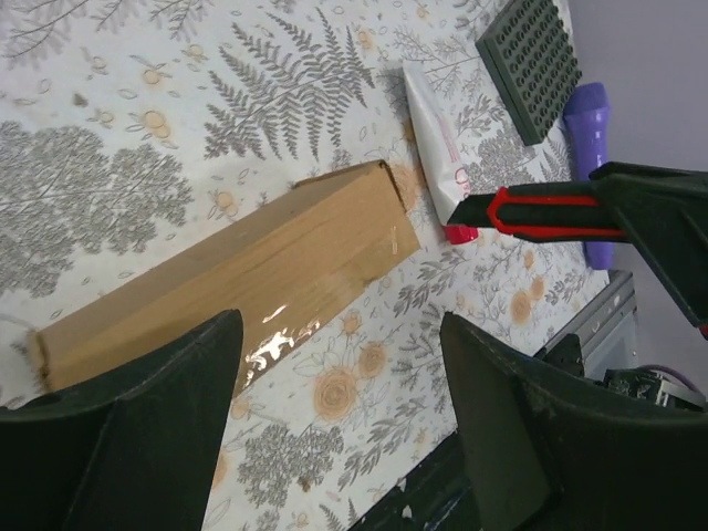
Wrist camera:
Q1. In the frame, are the jaws right or left of the white tube at 435,155?
(A) left (B) right
A1. (A) left

Q2. I'm trying to figure out the layout here. Is the white tube at 435,155 on the left or the right of the red-and-black knife at 548,212 in the photo?
(A) left (B) right
A2. (A) left

Q3. Does sliding the white tube at 435,155 across to the red-and-black knife at 548,212 bring it closer to the camera or take it farther from the camera?
(A) farther (B) closer
A3. (B) closer

